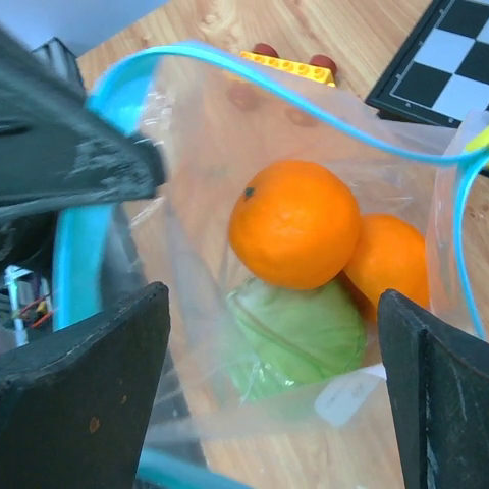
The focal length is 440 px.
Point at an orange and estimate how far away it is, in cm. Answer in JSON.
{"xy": [295, 213], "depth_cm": 22.9}
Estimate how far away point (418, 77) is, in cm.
34.6
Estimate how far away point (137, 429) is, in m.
0.118
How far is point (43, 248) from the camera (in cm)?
36.4
